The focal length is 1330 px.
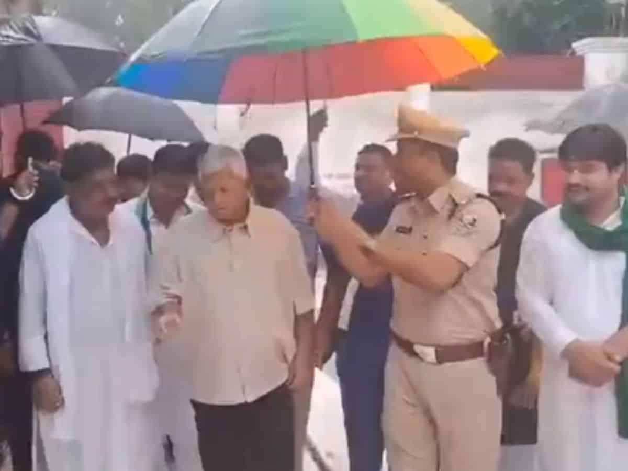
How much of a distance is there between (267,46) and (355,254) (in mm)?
911

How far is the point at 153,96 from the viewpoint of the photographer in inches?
242

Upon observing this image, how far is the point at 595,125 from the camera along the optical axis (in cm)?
505

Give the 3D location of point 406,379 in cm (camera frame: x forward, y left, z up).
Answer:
(524, -36, -57)

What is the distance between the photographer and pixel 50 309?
5.26 meters

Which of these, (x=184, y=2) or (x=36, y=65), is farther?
(x=184, y=2)

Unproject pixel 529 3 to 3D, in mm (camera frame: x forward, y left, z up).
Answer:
(18953, -3082, 3314)

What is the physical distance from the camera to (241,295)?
514 centimetres

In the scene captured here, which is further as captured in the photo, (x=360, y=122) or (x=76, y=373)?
(x=360, y=122)

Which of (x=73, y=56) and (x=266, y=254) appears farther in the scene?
(x=73, y=56)

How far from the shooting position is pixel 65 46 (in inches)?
262

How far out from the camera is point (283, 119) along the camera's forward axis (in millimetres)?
14164

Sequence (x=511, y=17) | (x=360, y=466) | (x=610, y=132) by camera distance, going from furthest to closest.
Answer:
(x=511, y=17) > (x=360, y=466) > (x=610, y=132)

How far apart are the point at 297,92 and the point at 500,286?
4.86 ft

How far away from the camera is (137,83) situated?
5.44 metres

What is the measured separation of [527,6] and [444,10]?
1411cm

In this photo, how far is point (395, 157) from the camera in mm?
5238

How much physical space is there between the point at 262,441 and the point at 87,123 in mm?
2592

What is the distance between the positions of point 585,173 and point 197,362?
166 centimetres

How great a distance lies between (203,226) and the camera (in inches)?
205

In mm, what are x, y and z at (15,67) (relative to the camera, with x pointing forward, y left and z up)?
(6570, 1475, 830)

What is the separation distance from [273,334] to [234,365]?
0.20 meters

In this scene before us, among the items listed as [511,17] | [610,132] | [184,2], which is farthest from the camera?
[511,17]
